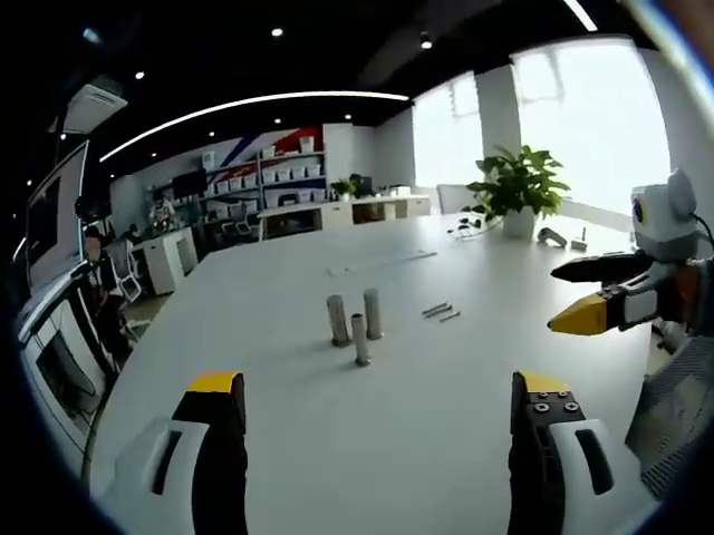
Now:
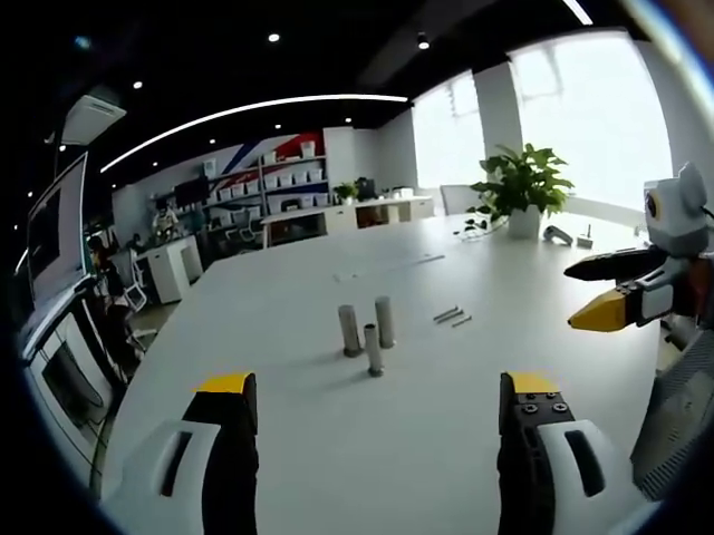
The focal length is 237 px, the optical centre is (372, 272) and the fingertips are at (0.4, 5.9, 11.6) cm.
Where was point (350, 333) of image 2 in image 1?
[339, 324]
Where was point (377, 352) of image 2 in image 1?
[364, 343]
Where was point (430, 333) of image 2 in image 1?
[418, 327]
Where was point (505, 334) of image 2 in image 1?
[496, 331]
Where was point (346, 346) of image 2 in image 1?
[334, 336]
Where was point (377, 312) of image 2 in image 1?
[366, 304]
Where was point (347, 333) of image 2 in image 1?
[336, 324]
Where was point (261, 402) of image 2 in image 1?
[249, 400]
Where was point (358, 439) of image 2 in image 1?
[344, 428]
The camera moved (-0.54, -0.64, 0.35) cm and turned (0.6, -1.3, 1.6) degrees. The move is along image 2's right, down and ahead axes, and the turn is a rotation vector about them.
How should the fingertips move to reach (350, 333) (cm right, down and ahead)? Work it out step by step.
Match in image 1: (339, 324)
Lens distortion: small
Without the rotation = (339, 324) rotated by (-0.6, 1.3, -1.6) degrees = (346, 327)
Disparity in y = 327 - 333 = -6 px, too small to triangulate
Depth by eye ≈ 27.9 cm
Right of the camera ≈ -2.6 cm
Down from the camera ≈ 7.4 cm
From the fingertips = (right, down, depth) - fingertips = (-2.6, 7.4, 27.9) - (0.4, 5.9, 11.6) = (-3.0, 1.5, 16.3) cm
Would the fingertips close on that exact spot? no
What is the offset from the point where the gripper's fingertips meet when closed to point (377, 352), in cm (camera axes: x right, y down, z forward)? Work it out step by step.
Match in image 1: (364, 343)
Lens distortion: small
Without the rotation = (364, 343) rotated by (-0.6, 1.3, -1.6) degrees = (371, 346)
Disparity in x = 371 - 377 = -6 px, too small to triangulate
Depth by eye ≈ 24.3 cm
Right of the camera ≈ 0.6 cm
Down from the camera ≈ 8.6 cm
From the fingertips = (right, down, depth) - fingertips = (0.6, 8.6, 24.3) - (0.4, 5.9, 11.6) = (0.2, 2.7, 12.7) cm
Would the fingertips close on that exact spot? no
